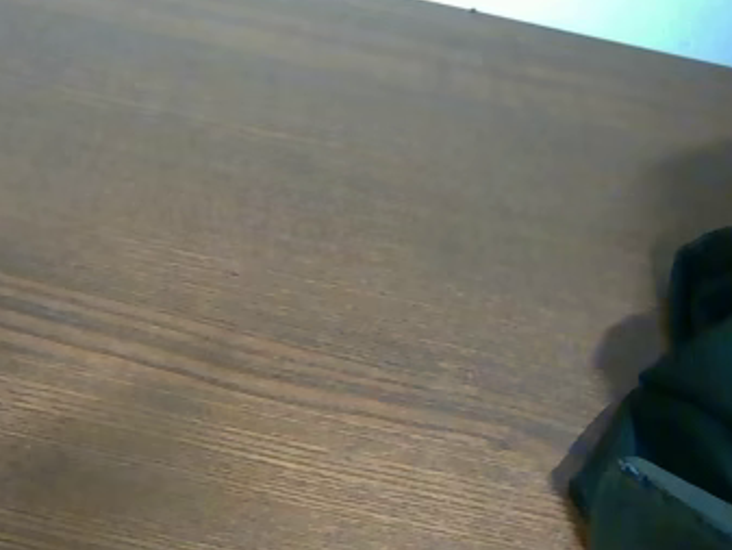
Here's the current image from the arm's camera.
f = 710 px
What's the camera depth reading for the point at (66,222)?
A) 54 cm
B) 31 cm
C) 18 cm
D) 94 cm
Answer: B)
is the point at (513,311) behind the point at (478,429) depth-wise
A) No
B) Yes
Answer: B)
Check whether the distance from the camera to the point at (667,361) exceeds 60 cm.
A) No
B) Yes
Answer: A)
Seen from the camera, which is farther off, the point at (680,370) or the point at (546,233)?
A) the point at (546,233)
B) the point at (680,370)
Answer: A)
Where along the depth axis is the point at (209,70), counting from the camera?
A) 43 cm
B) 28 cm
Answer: A)
